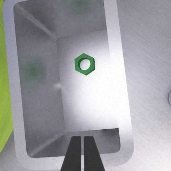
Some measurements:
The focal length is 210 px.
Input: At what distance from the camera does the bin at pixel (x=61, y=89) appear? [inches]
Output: about 7.4 inches
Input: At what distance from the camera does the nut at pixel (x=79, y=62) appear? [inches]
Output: about 7.1 inches
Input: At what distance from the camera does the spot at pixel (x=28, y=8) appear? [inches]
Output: about 4.9 inches
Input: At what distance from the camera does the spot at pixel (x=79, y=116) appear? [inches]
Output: about 7.3 inches
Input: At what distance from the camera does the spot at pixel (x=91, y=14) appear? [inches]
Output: about 5.7 inches
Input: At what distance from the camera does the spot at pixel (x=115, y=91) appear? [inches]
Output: about 4.2 inches
